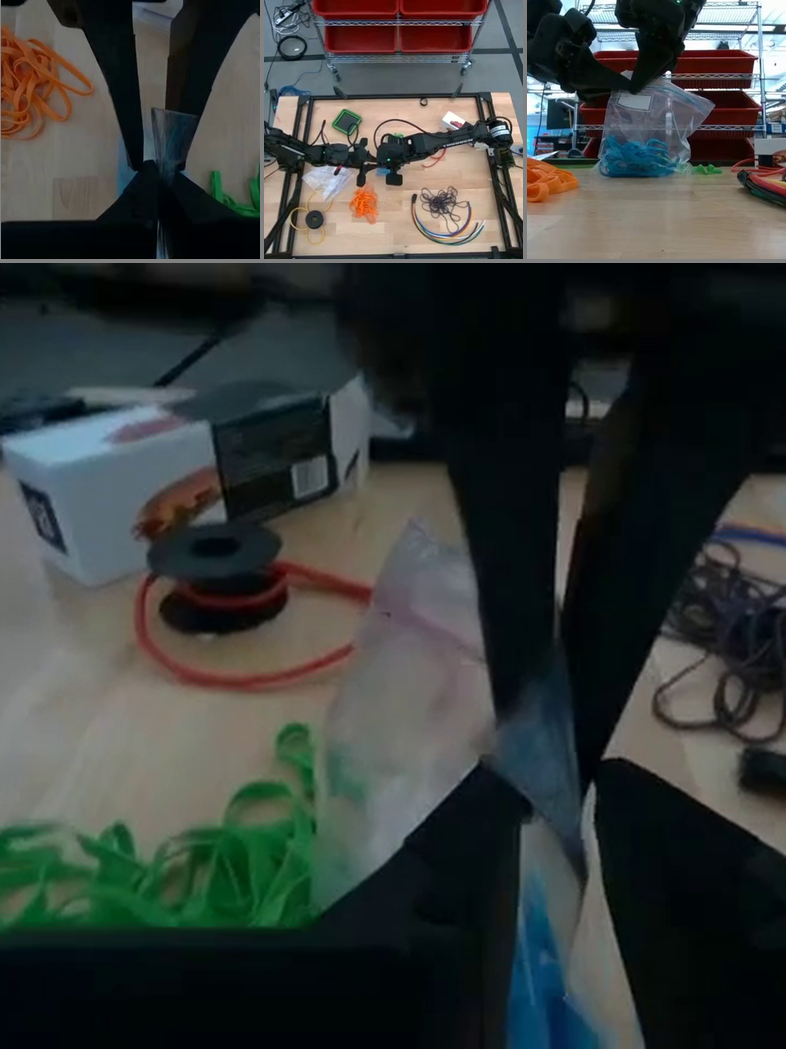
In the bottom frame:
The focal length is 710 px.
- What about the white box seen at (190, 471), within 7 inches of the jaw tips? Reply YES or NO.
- NO
